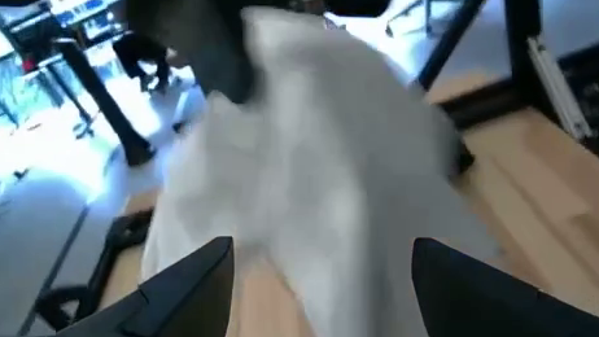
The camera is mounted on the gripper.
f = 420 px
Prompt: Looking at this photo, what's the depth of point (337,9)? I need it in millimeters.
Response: About 206 mm.

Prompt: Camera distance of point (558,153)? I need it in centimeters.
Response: Maybe 53.6 cm.

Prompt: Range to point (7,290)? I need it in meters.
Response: Maybe 2.406 m.

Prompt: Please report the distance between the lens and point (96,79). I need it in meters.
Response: Roughly 2.941 m.

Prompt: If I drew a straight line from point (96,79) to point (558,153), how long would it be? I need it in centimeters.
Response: 304.3 cm or so.

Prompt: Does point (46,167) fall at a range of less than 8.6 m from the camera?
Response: yes

